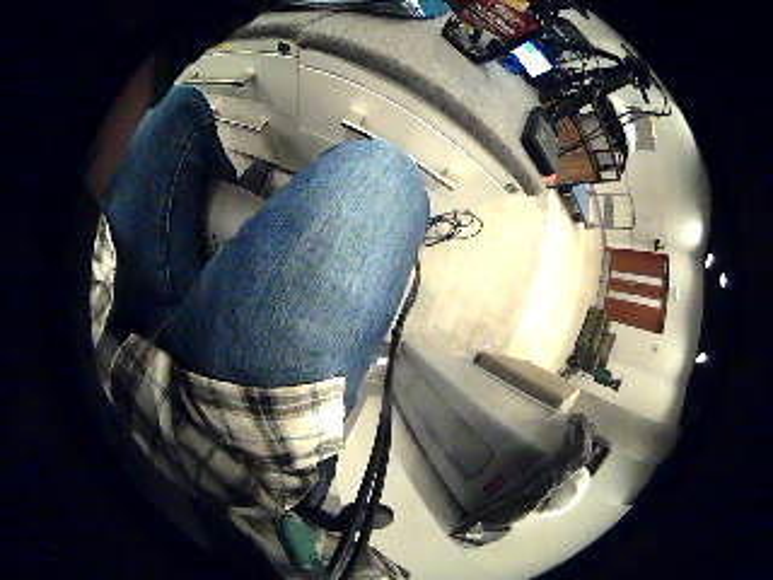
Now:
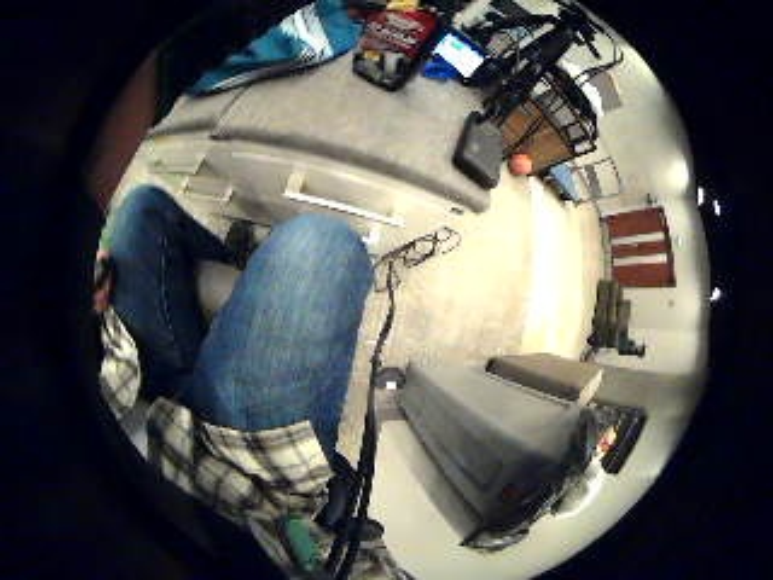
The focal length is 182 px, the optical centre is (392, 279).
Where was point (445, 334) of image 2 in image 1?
[444, 319]
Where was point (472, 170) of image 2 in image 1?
[537, 154]
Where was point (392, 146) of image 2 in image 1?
[476, 105]
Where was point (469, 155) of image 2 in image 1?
[539, 140]
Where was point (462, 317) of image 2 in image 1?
[462, 306]
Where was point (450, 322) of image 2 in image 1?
[450, 308]
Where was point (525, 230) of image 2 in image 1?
[536, 238]
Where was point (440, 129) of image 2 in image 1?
[512, 109]
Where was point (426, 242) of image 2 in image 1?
[445, 224]
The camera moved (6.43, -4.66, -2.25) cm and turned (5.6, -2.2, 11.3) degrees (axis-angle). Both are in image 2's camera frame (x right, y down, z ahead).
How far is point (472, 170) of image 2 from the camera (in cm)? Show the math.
In image 1: (537, 154)
Lens distortion: too large to triangulate
Depth ≈ 20.0 cm
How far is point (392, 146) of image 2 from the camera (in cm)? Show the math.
In image 1: (476, 105)
Lens distortion: too large to triangulate
Depth ≈ 18.2 cm
